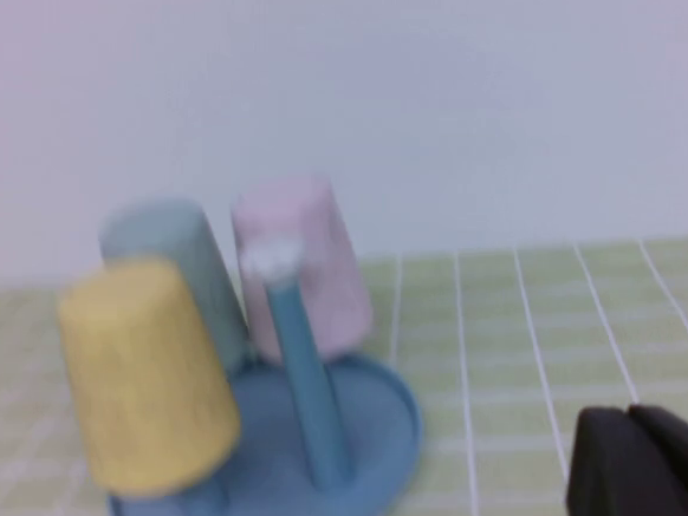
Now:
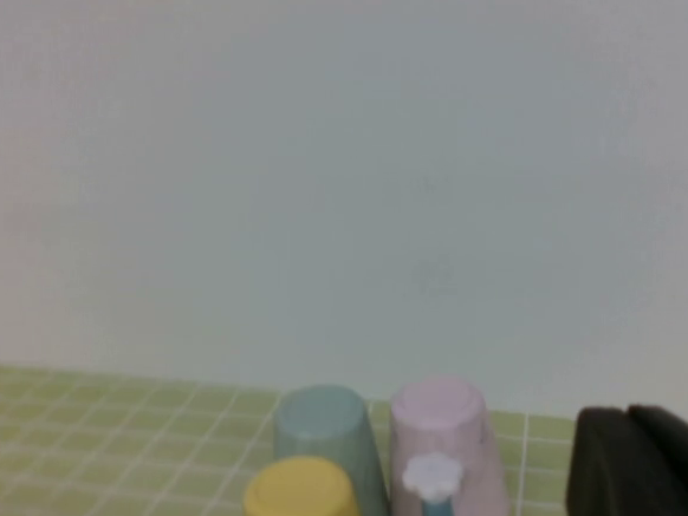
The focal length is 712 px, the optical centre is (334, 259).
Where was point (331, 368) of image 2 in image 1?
hidden
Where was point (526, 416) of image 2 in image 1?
[399, 260]
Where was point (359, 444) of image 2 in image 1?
[199, 252]
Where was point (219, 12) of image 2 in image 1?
out of view
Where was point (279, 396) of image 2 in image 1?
hidden
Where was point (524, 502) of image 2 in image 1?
[397, 335]
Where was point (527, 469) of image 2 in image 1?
[400, 307]
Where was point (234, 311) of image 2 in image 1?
[78, 187]
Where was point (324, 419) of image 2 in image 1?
[157, 231]
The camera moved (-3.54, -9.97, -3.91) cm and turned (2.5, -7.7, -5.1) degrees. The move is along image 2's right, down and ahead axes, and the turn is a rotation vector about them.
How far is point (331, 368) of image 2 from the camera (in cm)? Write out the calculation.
In image 1: hidden, so can't triangulate
Estimated depth ≈ 68.2 cm
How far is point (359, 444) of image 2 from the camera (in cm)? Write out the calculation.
In image 1: (199, 252)
Lens distortion: small
Without the rotation = (199, 252) rotated by (-2.5, 7.7, 5.1) degrees = (296, 275)
Parallax in y = 275 - 444 = -169 px
Pixels from centre = 275 - 259 = 16 px
Depth = (focal length × move down - pixels from centre × move ahead) / parallax = (712 × (-9.97) - 16 × (-3.91)) / (-169) = (-7098.64 - (-62.56)) / (-169) = -7036.08 / (-169) = 41.6 cm
